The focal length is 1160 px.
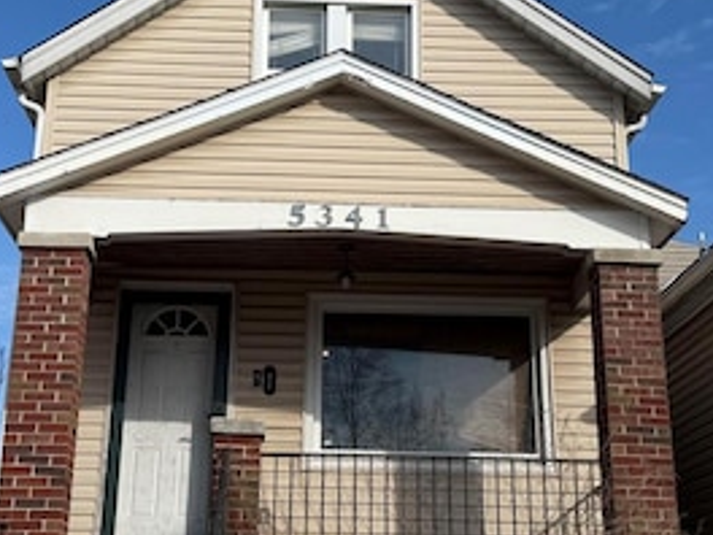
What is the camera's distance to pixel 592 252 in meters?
8.28

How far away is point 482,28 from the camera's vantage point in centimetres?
1064

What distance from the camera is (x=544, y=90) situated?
1040 centimetres

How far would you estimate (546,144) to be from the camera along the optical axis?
8285 millimetres

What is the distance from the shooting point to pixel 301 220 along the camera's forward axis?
27.0 ft

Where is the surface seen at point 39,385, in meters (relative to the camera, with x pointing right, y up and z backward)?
(-2.05, -0.76, -7.54)

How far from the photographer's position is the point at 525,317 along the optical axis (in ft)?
32.2

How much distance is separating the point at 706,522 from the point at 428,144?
5.77 m

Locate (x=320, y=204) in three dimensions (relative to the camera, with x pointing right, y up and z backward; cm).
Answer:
(-26, 46, -829)

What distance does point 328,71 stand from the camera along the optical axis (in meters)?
8.47

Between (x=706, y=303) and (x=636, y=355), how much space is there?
12.7 ft

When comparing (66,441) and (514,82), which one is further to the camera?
(514,82)

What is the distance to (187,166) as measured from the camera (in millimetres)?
8279

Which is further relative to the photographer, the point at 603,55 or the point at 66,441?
the point at 603,55

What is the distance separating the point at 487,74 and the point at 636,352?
3472 mm

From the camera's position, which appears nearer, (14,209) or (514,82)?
(14,209)

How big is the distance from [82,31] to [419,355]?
4.03 meters

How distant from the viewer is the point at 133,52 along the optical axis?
403 inches

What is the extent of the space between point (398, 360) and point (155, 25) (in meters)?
3.70

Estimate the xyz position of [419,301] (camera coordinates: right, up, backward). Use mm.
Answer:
(535, -279, -9805)

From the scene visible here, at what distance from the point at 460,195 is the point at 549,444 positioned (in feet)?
7.59
